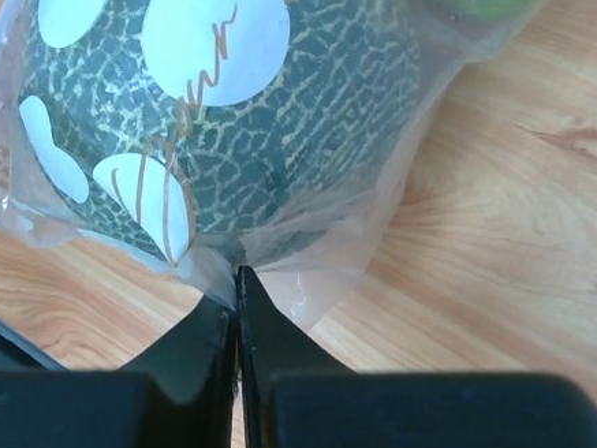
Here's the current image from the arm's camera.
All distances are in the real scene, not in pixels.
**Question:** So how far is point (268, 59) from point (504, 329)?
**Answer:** 15.0 cm

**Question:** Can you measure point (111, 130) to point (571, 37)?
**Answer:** 16.5 cm

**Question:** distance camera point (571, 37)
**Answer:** 19.2 cm

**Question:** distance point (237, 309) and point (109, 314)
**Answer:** 17.1 cm

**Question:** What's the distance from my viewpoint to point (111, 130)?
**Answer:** 10.6 cm

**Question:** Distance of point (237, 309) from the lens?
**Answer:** 11.3 cm

